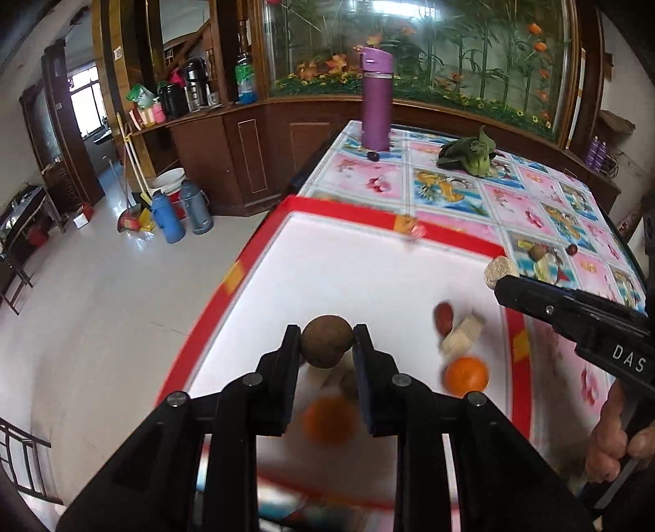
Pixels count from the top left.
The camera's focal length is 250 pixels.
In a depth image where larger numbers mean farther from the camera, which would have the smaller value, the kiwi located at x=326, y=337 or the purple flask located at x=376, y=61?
The kiwi.
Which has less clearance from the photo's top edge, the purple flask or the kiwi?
The purple flask.
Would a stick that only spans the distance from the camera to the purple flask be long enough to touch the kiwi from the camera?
Yes.
